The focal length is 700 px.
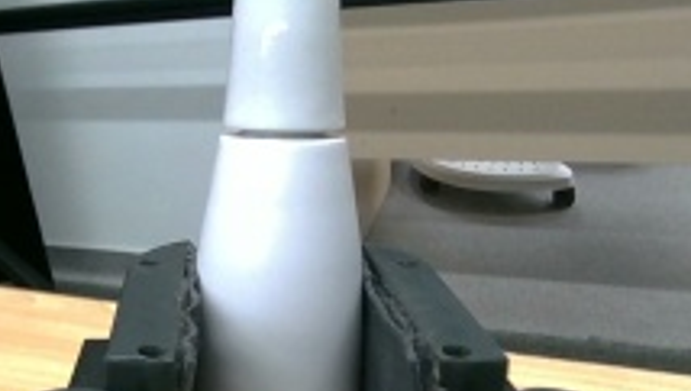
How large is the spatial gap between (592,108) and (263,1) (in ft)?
4.014

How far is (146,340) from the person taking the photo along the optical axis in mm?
75

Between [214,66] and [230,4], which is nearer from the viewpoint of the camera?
[230,4]

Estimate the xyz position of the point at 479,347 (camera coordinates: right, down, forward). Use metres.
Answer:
(0.014, 0.017, 0.079)

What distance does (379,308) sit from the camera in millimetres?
92

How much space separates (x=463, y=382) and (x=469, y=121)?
4.111 ft

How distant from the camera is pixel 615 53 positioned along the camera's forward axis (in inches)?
47.27

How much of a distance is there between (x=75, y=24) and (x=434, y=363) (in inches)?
45.11

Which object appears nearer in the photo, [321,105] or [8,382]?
[321,105]

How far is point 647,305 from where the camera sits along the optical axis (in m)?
1.379

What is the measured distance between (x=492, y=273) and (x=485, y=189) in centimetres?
30.3

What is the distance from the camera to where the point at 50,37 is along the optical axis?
1.410m

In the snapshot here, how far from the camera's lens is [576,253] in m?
1.554

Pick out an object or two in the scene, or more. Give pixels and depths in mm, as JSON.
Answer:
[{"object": "toothbrush", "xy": [276, 340], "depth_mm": 91}]

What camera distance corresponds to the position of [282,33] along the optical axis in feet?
0.301

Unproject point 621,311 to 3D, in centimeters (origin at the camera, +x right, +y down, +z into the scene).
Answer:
(48.9, 21.5, 136.7)

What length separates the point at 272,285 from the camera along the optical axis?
90mm

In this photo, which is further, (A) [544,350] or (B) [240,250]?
(A) [544,350]
